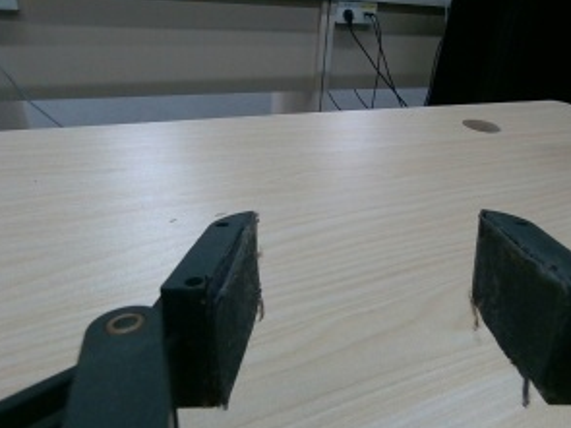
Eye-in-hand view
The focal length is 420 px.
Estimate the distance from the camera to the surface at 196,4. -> 1412 mm
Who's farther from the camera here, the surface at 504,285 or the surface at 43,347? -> The surface at 43,347
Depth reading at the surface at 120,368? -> 60 mm
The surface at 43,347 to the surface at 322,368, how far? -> 128 mm
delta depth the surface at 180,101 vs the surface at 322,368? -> 1373 mm
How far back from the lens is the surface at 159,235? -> 285 mm
